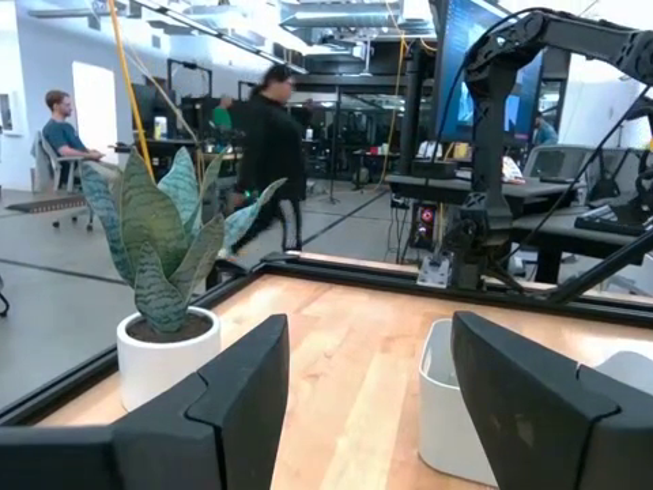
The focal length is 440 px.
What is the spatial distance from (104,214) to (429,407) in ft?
1.03

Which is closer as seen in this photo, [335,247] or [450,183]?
[450,183]

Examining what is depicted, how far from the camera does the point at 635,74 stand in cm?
49.6

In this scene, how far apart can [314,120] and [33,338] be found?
360.7cm

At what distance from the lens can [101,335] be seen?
2.20 m

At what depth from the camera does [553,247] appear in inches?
47.66

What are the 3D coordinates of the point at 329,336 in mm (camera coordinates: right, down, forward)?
(5, 122, 586)

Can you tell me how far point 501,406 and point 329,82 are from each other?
200.60 inches

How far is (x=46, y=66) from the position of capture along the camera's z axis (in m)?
4.76

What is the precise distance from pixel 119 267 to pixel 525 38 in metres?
0.60

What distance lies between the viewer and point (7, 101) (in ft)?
15.53

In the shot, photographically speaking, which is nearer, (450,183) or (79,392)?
(79,392)

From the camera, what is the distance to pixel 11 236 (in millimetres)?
3791

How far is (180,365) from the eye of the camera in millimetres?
388

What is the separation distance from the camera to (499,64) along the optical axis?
0.66 meters

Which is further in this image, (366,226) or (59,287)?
(366,226)

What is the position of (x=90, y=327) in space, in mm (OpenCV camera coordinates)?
(-1227, 428, 2274)
